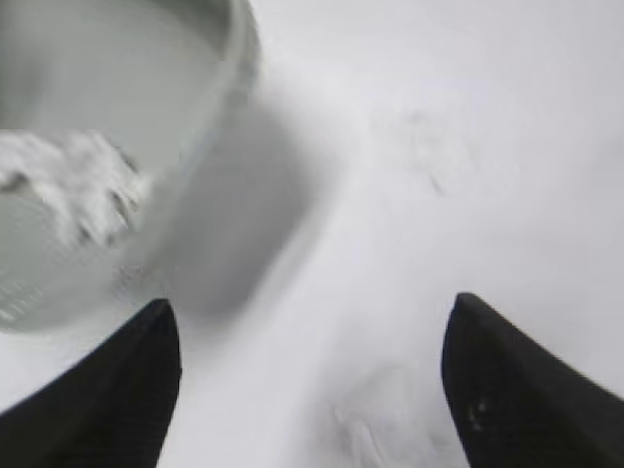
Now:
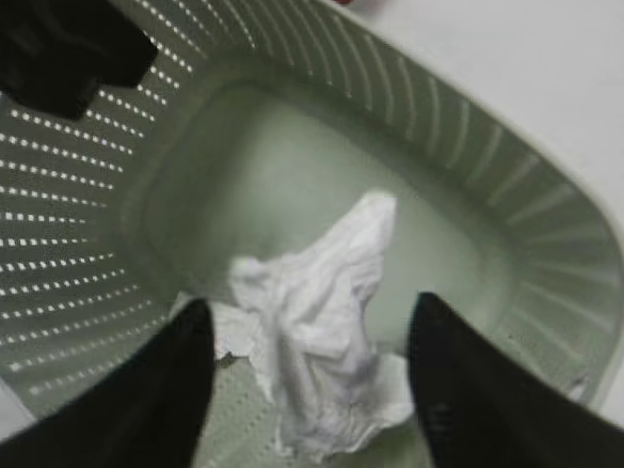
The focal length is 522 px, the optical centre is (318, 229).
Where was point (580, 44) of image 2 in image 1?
out of view
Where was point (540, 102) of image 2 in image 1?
out of view
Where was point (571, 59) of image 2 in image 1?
out of view
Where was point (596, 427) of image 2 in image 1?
on the gripper
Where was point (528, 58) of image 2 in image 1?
out of view
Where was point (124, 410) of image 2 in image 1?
on the gripper
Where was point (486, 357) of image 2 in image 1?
on the gripper
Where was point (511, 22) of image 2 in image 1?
out of view
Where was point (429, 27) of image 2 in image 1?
out of view
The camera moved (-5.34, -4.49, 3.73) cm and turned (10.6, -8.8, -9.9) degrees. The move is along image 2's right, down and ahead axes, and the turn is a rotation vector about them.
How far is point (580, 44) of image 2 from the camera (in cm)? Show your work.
In image 1: out of view, so can't triangulate
Depth by eye: about 29.9 cm
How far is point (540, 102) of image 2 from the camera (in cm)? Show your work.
In image 1: out of view, so can't triangulate
Depth by eye: about 29.2 cm
